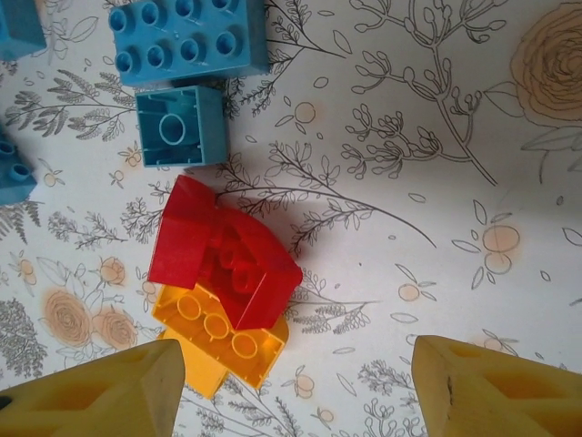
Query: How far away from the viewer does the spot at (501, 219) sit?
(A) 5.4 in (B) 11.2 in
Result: (A) 5.4 in
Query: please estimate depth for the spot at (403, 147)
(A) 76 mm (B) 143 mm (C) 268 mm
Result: (B) 143 mm
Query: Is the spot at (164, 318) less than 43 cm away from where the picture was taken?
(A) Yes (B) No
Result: (A) Yes
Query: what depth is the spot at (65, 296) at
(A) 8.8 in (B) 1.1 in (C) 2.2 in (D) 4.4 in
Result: (A) 8.8 in
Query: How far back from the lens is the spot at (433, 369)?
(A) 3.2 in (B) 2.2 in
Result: (A) 3.2 in
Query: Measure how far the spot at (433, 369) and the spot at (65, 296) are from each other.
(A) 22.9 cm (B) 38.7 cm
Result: (A) 22.9 cm
